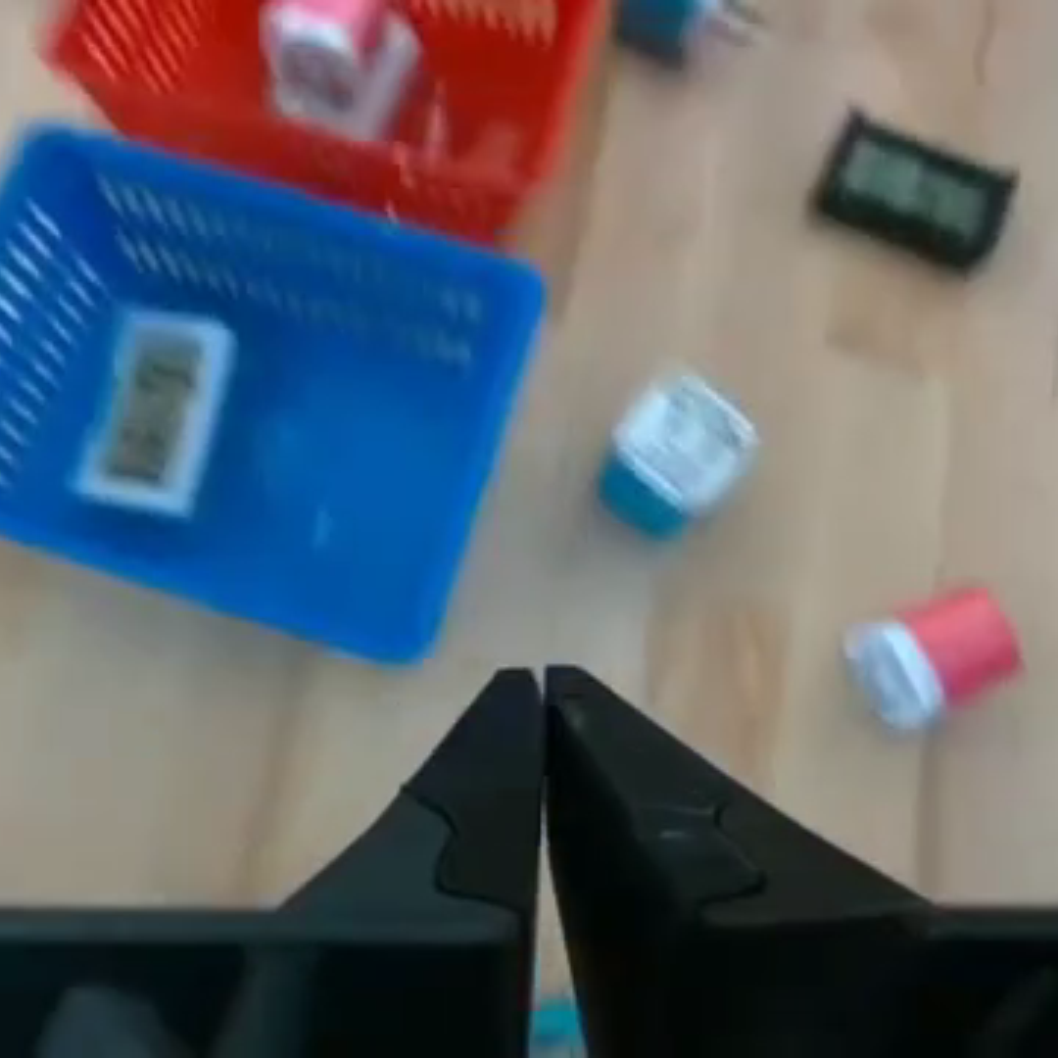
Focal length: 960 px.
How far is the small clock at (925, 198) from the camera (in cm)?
32.2
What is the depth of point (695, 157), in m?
0.336
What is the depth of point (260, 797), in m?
0.273
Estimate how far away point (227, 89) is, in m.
0.333
